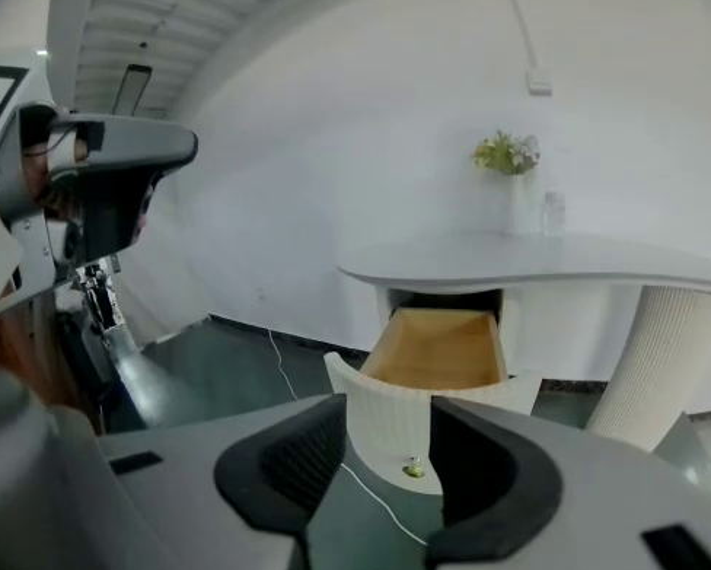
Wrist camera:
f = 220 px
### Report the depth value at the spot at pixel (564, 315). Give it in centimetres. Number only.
68.8

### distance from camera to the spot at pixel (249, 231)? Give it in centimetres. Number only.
154.2

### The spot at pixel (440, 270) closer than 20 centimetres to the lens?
Nope.

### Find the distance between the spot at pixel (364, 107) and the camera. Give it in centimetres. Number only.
87.2

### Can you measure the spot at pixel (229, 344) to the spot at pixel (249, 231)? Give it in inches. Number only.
40.7

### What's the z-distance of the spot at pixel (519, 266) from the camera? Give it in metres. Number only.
0.315

